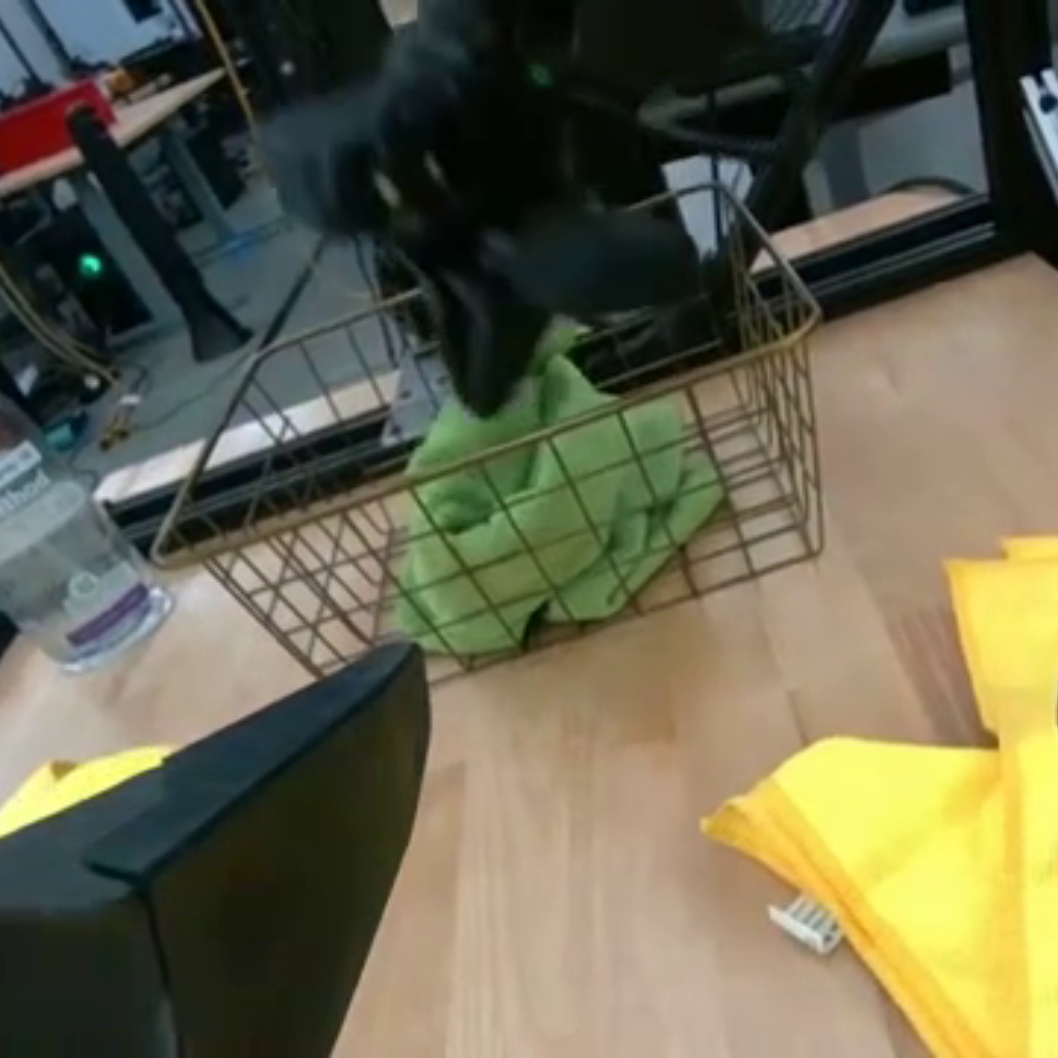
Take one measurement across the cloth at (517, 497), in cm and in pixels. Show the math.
True size ≈ 12.4 cm
Opposite edges: (435, 421), (629, 601)
Size in pixels = √((629 − 435)² + (601 − 421)²) = 265 px
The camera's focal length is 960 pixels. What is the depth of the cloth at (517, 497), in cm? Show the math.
Depth = focal length × true size / size in pixels = 960 × 12.4 / 265 = 44.9 cm
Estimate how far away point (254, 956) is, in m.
0.071
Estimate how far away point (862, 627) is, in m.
0.406
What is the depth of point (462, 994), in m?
0.327
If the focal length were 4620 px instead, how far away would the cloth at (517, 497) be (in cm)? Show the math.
Depth = focal length × true size / size in pixels = 4620 × 12.4 / 265 = 216.2 cm
